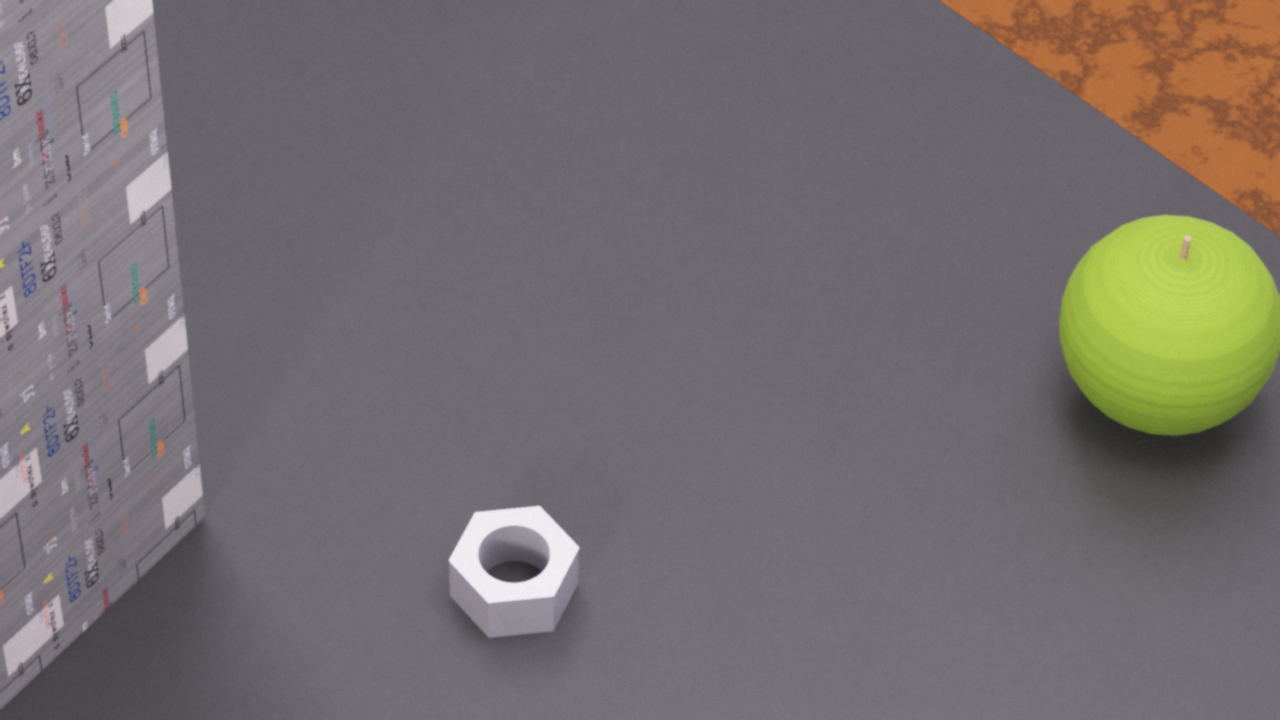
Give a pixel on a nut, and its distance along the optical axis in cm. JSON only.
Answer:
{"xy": [514, 544], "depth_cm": 136.1}

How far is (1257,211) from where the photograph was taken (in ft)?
8.800

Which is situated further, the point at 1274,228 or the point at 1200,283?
the point at 1274,228

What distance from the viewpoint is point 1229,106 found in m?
2.745

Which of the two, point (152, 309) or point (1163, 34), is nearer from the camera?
point (152, 309)

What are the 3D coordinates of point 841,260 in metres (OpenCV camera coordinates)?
(0.074, -0.037, 1.460)

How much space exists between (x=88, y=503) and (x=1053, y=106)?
1.394 ft

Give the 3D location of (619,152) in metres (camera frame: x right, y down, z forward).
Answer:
(-0.008, -0.078, 1.492)

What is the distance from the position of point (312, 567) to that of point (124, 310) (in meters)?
0.146

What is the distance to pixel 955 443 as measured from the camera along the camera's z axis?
1.406m

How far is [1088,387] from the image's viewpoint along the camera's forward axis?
4.543ft

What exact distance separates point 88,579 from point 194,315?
142mm

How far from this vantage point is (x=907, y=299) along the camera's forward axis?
1448 millimetres

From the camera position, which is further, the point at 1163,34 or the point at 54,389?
the point at 1163,34

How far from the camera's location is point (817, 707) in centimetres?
133.1

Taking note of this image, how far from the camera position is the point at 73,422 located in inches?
49.91

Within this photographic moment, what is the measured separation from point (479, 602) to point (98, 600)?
0.425 ft

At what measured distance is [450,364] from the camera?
1.424 meters
